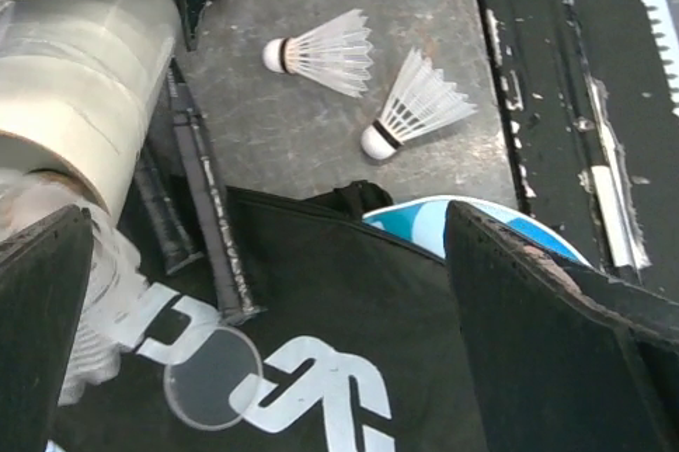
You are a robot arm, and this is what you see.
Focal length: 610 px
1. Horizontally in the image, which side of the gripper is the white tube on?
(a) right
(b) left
(b) left
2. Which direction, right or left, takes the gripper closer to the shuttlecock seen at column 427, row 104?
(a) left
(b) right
(b) right
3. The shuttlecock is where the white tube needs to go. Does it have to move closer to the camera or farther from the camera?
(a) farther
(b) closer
(a) farther
